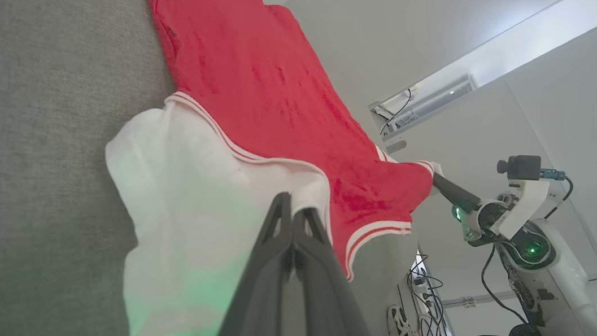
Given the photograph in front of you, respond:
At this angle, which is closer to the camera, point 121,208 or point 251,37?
point 121,208

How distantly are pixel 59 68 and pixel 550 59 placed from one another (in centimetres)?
127.9

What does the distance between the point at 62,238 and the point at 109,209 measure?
2.5 cm

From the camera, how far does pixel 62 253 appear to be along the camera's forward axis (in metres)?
0.130

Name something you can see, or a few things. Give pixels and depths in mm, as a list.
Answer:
- white sleeve [179, 275]: 139 mm

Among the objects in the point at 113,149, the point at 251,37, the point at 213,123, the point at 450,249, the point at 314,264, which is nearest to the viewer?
the point at 314,264

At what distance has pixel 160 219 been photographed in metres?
0.151

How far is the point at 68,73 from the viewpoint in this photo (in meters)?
0.152

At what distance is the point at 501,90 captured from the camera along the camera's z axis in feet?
3.298

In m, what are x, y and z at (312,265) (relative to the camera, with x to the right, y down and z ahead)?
(0.003, 0.025, 0.073)

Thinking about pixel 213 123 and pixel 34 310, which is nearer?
pixel 34 310

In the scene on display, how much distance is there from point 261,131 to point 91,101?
0.421ft

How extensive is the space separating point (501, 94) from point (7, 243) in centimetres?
129.0

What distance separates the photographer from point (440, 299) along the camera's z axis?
1.190 meters

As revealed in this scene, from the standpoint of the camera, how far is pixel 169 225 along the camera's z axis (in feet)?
0.494

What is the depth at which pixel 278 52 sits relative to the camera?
0.351 m

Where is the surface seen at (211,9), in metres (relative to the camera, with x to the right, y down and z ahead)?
(-0.091, -0.166, 0.279)

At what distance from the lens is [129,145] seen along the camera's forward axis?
15.3 centimetres
